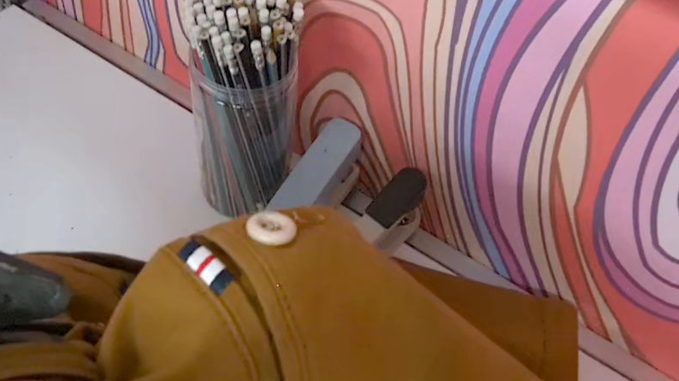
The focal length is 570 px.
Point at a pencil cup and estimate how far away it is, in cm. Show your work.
Pixel: (246, 118)
Edges: (199, 141), (290, 142)
Size in pixels = sqrt((290 - 199)^2 + (142 - 141)^2) = 91 px
Real size: about 7.8 cm
Distance from the camera = focal length * real size / size in pixels = 570 * 7.8 / 91 = 48.9 cm
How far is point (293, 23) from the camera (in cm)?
41.8
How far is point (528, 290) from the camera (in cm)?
56.9
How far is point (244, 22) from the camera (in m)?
0.405
